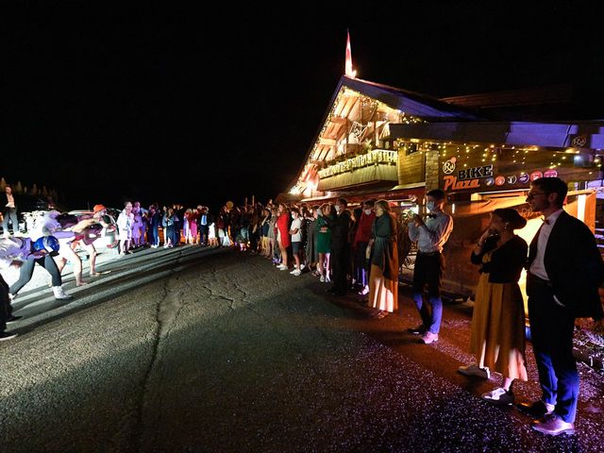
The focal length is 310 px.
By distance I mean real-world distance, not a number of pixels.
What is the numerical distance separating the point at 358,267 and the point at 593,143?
16.1 ft

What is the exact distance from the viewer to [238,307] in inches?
250

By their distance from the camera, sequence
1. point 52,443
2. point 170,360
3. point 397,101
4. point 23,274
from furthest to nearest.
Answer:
point 397,101
point 23,274
point 170,360
point 52,443

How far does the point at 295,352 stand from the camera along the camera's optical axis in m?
4.29

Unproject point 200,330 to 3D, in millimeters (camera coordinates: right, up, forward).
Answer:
(-1694, -1741, 5152)

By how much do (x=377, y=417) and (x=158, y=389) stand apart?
240 cm

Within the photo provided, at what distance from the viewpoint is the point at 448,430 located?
2721 mm

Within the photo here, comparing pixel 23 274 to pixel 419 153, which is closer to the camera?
pixel 23 274

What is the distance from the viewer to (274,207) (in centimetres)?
1264

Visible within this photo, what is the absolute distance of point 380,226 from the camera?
549 centimetres

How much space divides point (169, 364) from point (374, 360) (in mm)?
2668

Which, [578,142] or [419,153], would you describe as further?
[419,153]

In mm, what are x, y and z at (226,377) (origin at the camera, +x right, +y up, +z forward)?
(-897, -1799, 3688)

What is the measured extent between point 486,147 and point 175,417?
28.1ft

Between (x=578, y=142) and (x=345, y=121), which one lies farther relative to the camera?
(x=345, y=121)

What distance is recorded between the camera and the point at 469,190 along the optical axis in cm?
866

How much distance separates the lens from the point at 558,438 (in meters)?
2.62

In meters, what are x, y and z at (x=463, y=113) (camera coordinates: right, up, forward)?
(4.41, 3.07, 8.41)

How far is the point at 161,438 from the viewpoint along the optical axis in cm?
270

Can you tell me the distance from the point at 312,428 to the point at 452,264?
4.72m

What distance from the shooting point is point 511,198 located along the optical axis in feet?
16.9

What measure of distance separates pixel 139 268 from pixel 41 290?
2973mm

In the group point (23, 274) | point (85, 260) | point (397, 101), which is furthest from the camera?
point (85, 260)
